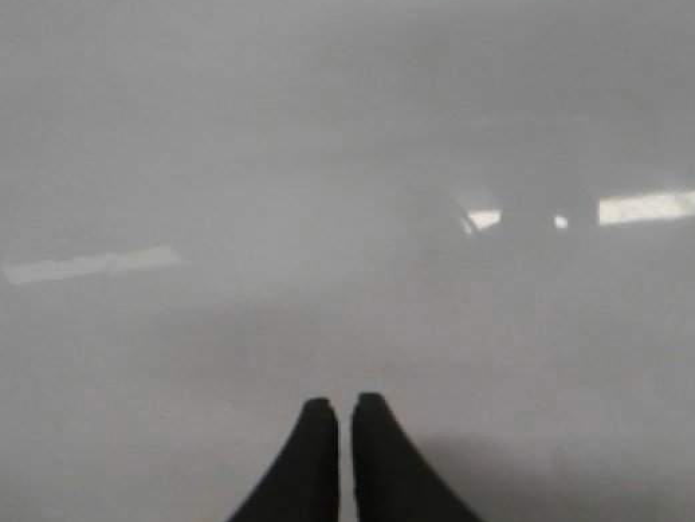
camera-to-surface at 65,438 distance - 0.21 m
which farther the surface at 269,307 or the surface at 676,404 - the surface at 269,307
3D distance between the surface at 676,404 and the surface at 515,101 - 0.08 m
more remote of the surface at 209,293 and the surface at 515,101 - the surface at 209,293
